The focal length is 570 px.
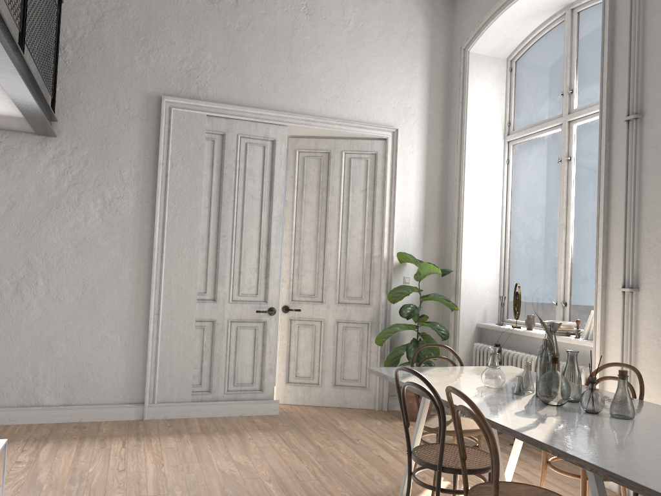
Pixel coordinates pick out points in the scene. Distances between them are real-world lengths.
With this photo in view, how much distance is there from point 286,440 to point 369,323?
1.68 metres

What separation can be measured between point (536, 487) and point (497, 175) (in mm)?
3963

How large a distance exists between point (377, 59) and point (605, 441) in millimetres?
4706

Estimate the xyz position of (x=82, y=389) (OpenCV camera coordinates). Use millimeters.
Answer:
(-2161, 1185, 4983)

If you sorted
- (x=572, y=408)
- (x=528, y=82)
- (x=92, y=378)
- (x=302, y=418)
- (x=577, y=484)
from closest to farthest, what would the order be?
(x=572, y=408) < (x=577, y=484) < (x=92, y=378) < (x=302, y=418) < (x=528, y=82)

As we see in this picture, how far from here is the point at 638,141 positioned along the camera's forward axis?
3.84 meters

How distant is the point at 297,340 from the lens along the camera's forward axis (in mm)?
5983

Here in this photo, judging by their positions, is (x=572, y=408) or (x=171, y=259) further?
(x=171, y=259)

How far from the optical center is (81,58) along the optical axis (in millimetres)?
5038

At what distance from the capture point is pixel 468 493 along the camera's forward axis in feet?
8.12

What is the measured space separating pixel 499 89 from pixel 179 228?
3585mm

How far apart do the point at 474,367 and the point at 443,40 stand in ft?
12.7

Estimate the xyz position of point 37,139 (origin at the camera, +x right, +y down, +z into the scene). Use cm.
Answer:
(-252, -98, 491)

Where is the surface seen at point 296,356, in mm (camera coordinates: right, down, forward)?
(-354, 1078, 5979)

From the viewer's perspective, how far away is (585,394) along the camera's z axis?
8.70 feet

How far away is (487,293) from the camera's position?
5.91 m

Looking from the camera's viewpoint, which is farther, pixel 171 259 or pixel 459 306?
pixel 459 306

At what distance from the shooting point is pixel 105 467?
385cm

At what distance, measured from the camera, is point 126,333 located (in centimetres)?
511

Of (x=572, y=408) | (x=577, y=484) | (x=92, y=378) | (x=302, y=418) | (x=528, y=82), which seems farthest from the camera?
(x=528, y=82)

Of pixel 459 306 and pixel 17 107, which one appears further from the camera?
pixel 459 306

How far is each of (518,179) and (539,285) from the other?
113 centimetres

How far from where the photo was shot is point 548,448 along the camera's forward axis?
2.09 m
